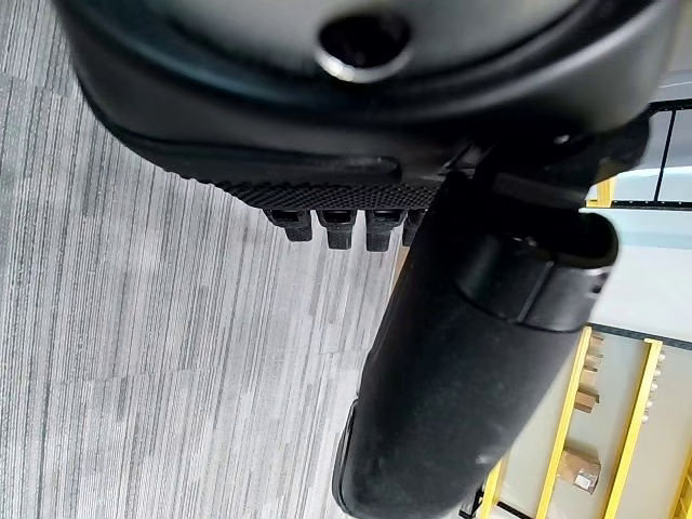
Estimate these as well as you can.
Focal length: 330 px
[INFO] point <12, 228> z-depth: 46.8 cm
[INFO] depth reading for point <82, 171>: 51.4 cm
[INFO] point <279, 346> depth value: 93.5 cm
